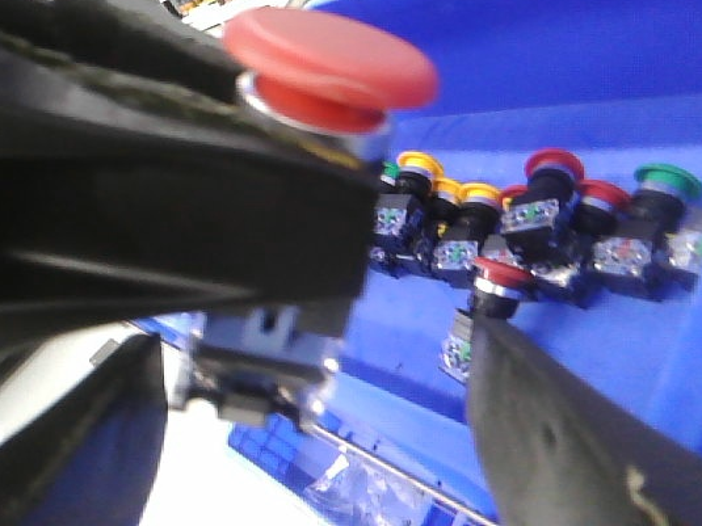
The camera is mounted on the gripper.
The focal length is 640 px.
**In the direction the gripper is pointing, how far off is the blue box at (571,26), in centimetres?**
Roughly 36.9 centimetres.

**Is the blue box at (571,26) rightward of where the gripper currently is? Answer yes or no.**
Yes.

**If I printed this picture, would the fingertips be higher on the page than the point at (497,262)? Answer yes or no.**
No.

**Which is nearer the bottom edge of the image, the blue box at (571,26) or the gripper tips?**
The gripper tips.

